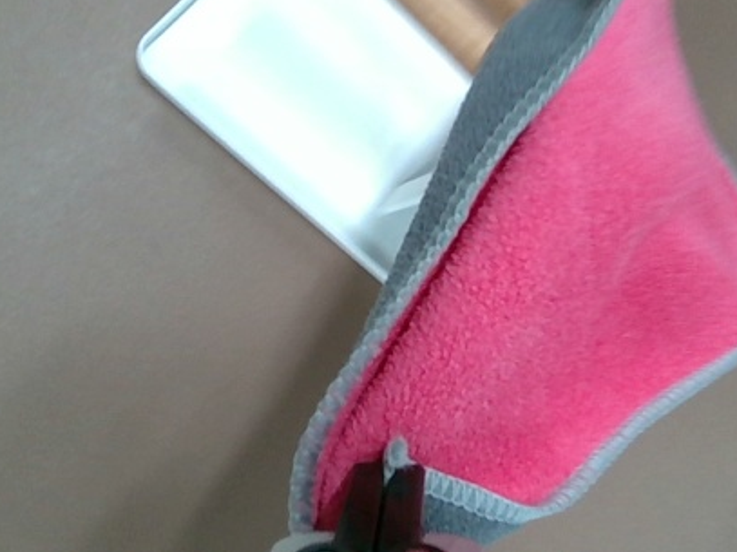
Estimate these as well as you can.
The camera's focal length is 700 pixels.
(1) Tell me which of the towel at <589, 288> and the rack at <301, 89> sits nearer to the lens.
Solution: The towel, it seems.
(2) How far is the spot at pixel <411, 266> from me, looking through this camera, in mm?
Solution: I'd estimate 157 millimetres.
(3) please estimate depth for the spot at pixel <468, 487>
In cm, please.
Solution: Maybe 17.0 centimetres.
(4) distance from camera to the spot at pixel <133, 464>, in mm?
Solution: 279 millimetres or so.
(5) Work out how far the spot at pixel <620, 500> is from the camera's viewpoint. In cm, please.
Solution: Roughly 35.9 centimetres from the viewpoint.
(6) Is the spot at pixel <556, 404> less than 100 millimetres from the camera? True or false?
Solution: false
